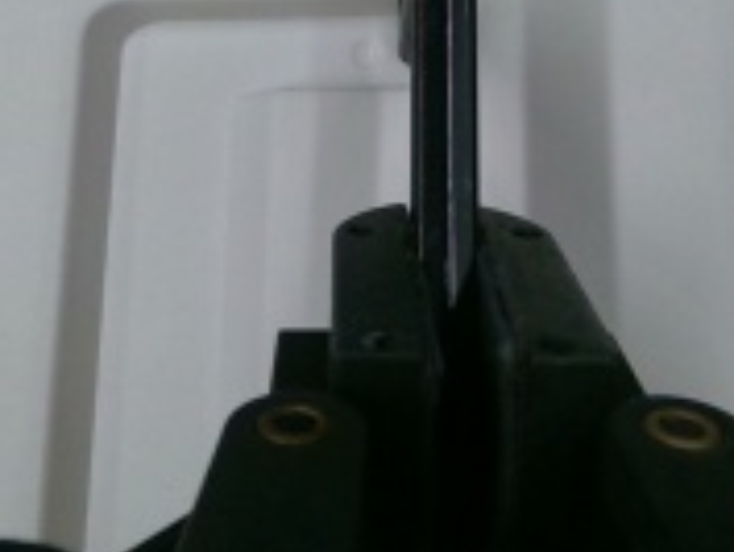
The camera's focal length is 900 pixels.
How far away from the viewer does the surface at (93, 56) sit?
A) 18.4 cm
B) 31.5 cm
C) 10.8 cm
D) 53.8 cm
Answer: A) 18.4 cm
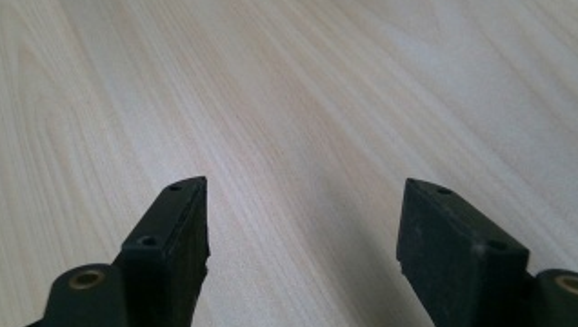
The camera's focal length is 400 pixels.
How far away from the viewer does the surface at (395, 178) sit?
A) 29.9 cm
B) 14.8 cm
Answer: B) 14.8 cm
